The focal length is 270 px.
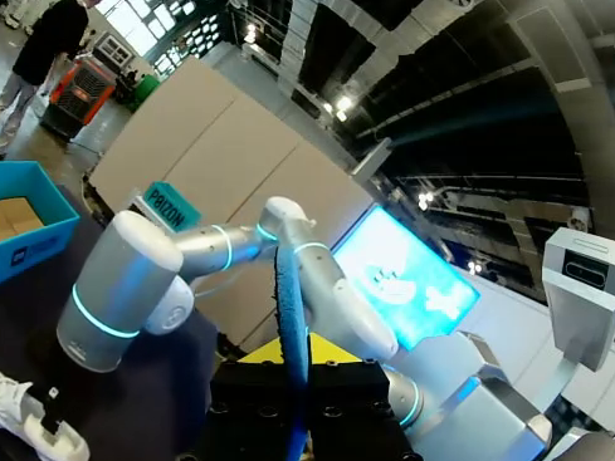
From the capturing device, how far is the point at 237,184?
2.182 meters

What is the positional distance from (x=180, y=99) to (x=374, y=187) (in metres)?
6.110

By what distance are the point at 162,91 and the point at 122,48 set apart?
1.297m

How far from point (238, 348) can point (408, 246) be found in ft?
5.622

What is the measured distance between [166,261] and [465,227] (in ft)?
25.957

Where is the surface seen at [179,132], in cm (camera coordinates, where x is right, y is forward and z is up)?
(-119.0, 215.2, 91.6)

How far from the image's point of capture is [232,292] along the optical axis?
7.158 ft

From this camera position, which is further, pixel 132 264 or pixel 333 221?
pixel 333 221

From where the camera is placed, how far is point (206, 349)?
0.865 m

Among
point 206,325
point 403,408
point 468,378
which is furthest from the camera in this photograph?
point 206,325

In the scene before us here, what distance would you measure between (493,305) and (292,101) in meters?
7.542

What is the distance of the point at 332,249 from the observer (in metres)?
2.190

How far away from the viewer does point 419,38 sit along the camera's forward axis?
3146 mm

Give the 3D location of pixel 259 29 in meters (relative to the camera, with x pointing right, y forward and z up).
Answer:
(-1.354, 5.986, 5.821)

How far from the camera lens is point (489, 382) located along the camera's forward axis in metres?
0.307

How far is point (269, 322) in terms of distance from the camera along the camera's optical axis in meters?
2.228

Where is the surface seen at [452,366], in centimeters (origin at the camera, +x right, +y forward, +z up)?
(28.5, 41.8, -26.6)

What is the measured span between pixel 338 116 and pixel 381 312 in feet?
21.923

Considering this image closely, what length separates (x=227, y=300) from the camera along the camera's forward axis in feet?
7.158

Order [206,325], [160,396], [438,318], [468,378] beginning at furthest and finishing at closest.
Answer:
[438,318] > [206,325] > [160,396] > [468,378]

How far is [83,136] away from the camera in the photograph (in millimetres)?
2843

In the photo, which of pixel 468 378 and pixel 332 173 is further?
pixel 332 173

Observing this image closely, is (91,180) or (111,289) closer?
(111,289)
